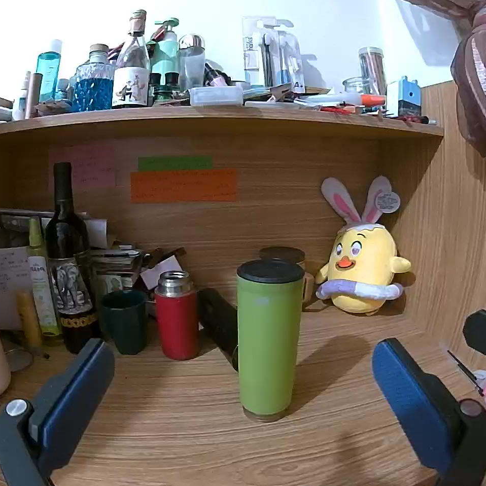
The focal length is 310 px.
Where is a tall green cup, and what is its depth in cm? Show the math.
Location: (268, 341)
Opposite edges: (238, 336), (298, 341)
Apparent size = √((298 − 238)² + (341 − 336)²) = 60 px
Real size ≈ 6.1 cm
Distance from the camera = focal length × real size / apparent size = 310 × 6.1 / 60 = 31.5 cm
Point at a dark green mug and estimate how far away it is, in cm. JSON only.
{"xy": [125, 322], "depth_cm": 42.8}
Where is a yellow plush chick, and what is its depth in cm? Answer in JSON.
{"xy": [363, 275], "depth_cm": 54.0}
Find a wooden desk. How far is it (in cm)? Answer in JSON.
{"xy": [194, 473], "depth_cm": 24.8}
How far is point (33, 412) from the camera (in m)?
0.063
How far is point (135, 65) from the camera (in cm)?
36.0
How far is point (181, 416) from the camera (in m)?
0.332
